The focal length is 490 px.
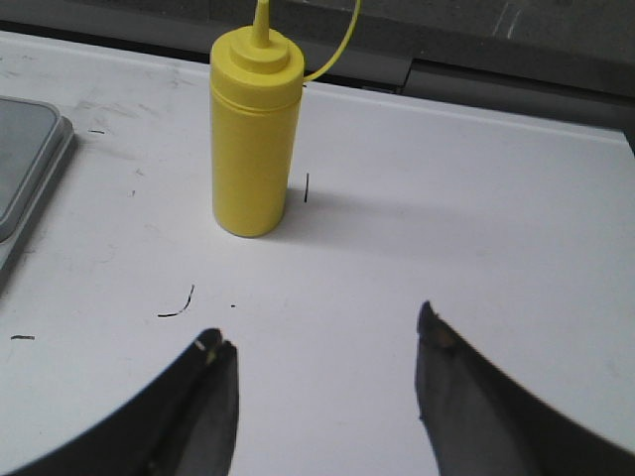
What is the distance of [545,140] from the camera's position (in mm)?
576

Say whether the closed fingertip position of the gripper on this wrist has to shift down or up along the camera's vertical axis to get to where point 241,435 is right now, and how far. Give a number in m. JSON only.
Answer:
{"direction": "down", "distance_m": 0.109}

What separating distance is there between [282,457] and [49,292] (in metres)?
0.211

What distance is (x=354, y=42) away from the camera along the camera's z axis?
0.527 m

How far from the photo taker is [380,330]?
0.394m

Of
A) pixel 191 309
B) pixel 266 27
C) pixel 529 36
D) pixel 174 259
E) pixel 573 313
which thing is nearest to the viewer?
pixel 266 27

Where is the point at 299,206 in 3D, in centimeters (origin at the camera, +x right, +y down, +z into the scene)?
(-1.5, -1.9, 45.9)

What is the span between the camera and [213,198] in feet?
1.364

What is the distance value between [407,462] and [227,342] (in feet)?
0.925

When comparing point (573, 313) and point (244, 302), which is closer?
point (244, 302)

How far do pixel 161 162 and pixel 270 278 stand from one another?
16.1cm

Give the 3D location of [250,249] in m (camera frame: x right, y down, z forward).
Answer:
(-0.055, 0.020, 0.422)

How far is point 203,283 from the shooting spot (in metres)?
0.396

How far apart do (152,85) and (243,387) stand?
1.117 feet

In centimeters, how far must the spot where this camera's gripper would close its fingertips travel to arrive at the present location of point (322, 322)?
27.7

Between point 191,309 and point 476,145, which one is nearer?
point 191,309

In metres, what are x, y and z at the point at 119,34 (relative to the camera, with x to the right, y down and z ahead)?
(-0.216, -0.213, 0.545)

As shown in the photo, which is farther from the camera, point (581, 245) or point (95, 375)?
point (581, 245)

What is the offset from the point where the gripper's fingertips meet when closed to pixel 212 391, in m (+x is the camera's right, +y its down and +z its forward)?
(-0.022, 0.000, -0.022)

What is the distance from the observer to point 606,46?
1.691 ft

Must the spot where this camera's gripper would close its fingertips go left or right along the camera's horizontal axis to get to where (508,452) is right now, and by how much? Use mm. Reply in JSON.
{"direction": "right", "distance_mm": 22}

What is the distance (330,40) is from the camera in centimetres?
52.5

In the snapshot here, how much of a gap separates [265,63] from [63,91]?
301 millimetres

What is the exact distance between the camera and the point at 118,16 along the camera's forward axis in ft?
1.727

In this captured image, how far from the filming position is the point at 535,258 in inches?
18.30

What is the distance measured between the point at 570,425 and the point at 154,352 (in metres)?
0.330

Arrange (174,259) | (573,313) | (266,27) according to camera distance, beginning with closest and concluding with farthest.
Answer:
(266,27) → (174,259) → (573,313)
